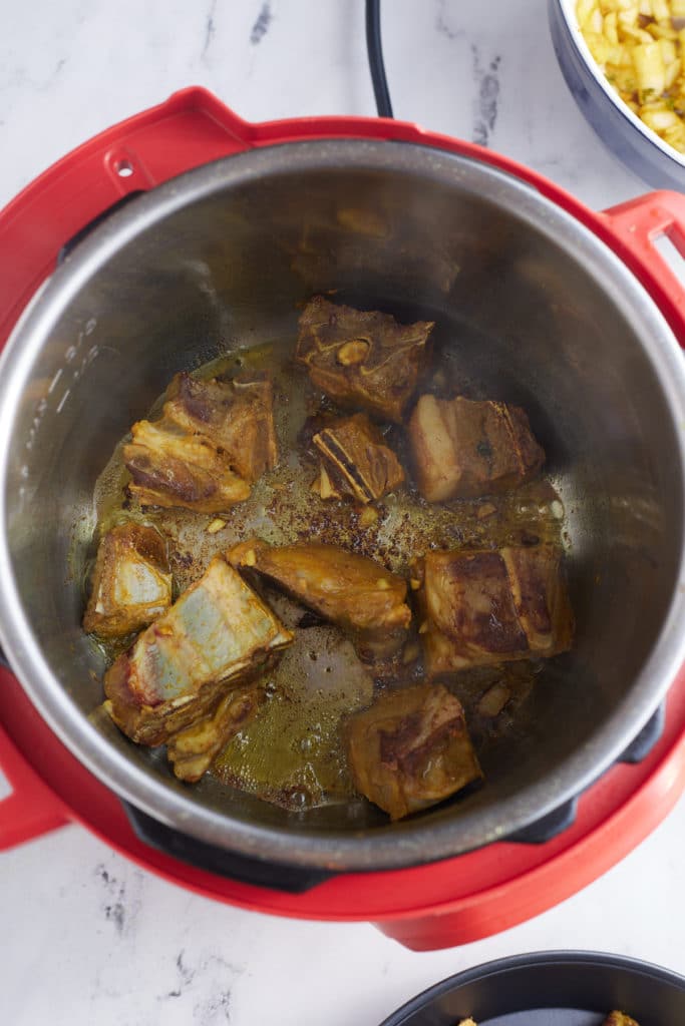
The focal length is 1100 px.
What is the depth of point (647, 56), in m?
0.481
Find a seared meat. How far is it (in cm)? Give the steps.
Pixel: (191, 656)
Edge pixels: (119, 726), (257, 595)
Apparent size = sqrt((257 - 119)^2 + (726 - 595)^2) = 190 px
Actual size ≈ 7.8 cm
Distance = focal length * actual size / apparent size = 1100 * 7.8 / 190 = 45.2 cm
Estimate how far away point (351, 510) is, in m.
0.501
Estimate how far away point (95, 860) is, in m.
0.481
